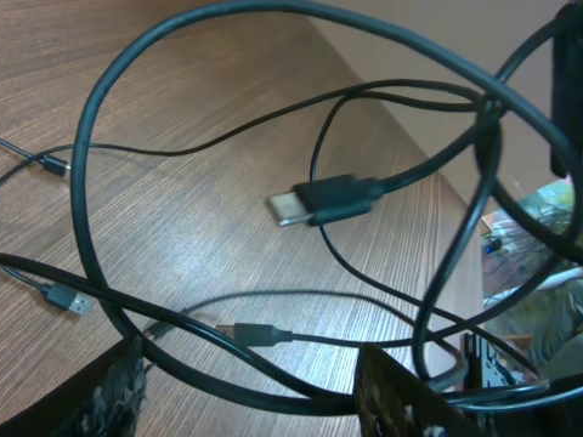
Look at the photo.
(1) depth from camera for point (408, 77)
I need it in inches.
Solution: Approximately 33.1 in.
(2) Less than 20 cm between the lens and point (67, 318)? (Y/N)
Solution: N.
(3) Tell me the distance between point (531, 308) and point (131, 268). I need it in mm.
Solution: Approximately 2542 mm.
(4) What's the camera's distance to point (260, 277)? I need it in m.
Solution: Approximately 0.403 m.
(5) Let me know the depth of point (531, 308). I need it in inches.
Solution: Approximately 91.7 in.
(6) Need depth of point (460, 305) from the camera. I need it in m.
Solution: Approximately 0.683 m.
